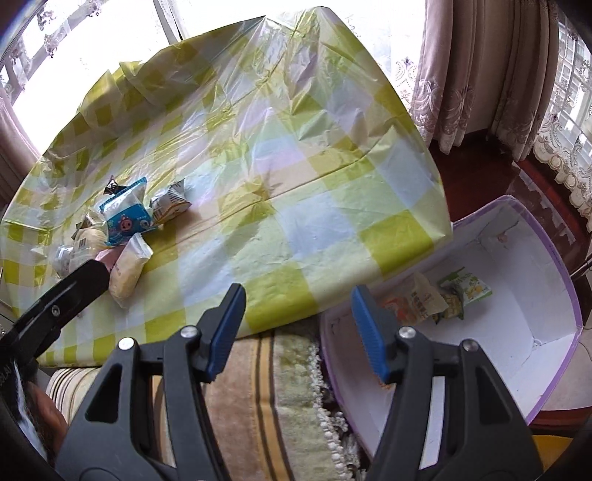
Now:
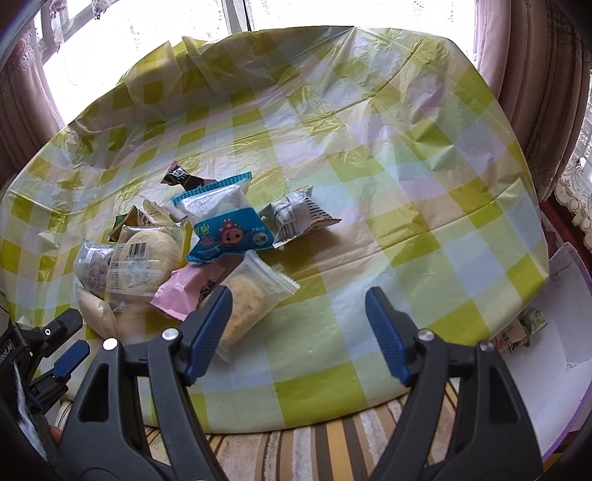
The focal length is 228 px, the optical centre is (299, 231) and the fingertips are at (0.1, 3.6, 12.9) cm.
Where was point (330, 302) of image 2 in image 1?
[178, 264]
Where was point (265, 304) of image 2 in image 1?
[136, 267]
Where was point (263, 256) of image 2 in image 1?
[146, 235]
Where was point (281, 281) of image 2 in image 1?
[146, 251]
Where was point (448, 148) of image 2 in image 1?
[320, 114]
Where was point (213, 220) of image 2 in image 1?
[116, 216]
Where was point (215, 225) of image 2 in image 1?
[116, 219]
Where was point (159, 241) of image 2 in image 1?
[92, 235]
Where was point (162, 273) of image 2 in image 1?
[92, 255]
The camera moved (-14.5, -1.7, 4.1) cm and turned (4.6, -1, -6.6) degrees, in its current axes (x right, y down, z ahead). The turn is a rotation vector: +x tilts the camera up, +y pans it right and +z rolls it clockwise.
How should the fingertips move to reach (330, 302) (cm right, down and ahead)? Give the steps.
Same point in image 1: (178, 264)
Lens distortion: too large to triangulate
Estimated depth ~ 16.3 cm
Right of the camera ~ 2.4 cm
Down from the camera ~ 5.3 cm
From the fingertips = (right, down, depth) - fingertips = (2.4, 5.3, 16.3) - (0.1, 3.6, 12.9) = (2.3, 1.7, 3.4) cm
Between the fingers? no
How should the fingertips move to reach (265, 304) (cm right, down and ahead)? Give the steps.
Same point in image 1: (136, 267)
Lens distortion: too large to triangulate
Estimated depth ~ 14.6 cm
Right of the camera ~ -2.2 cm
Down from the camera ~ 4.9 cm
From the fingertips = (right, down, depth) - fingertips = (-2.2, 4.9, 14.6) - (0.1, 3.6, 12.9) = (-2.3, 1.3, 1.7) cm
Between the fingers? maybe
